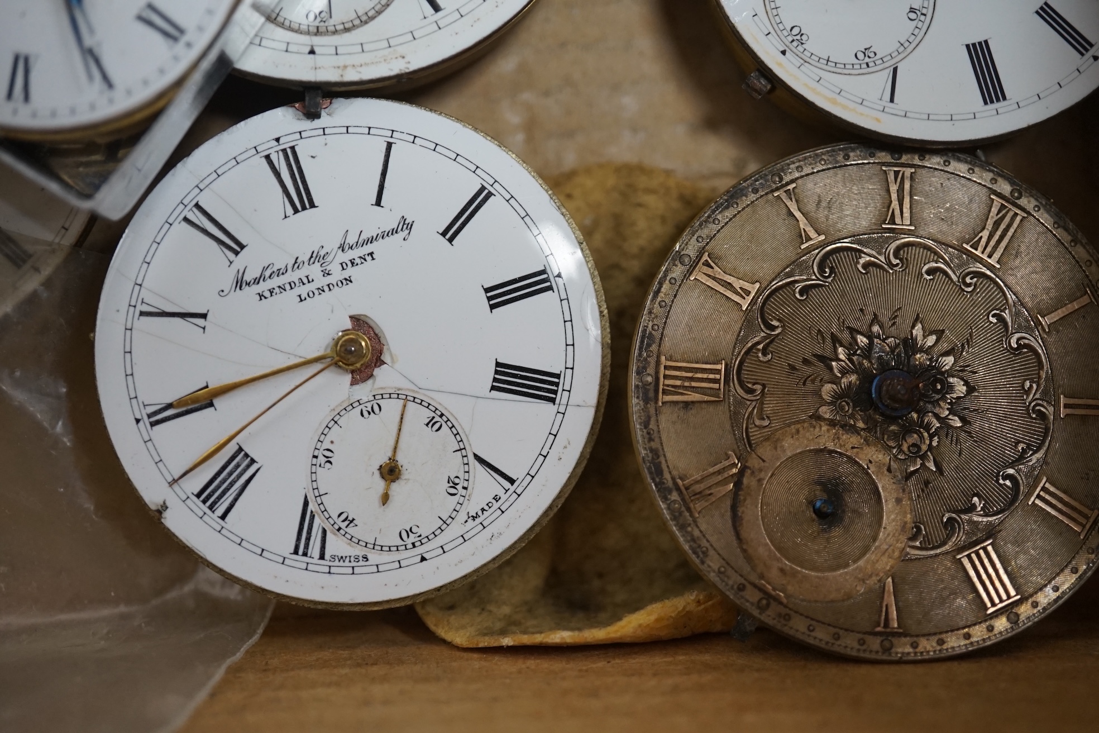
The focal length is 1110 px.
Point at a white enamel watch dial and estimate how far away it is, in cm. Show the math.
Location: (399, 332)
Endpoints: (100, 305), (601, 398)
Size in the image = sqrt((601 - 100)^2 + (398 - 305)^2) = 510 px
Real size: about 4.2 cm
Distance = focal length * real size / size in the image = 1110 * 4.2 / 510 = 9.1 cm
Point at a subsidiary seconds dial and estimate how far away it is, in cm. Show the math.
Location: (389, 471)
Endpoints: (323, 520), (455, 423)
Size in the image = sqrt((455 - 323)^2 + (520 - 423)^2) = 164 px
Real size: about 1.3 cm
Distance = focal length * real size / size in the image = 1110 * 1.3 / 164 = 8.8 cm
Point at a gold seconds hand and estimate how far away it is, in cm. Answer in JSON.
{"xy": [391, 464], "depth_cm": 9.0}
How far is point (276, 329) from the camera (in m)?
0.091
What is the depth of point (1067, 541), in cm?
9.3
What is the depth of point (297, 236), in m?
0.091
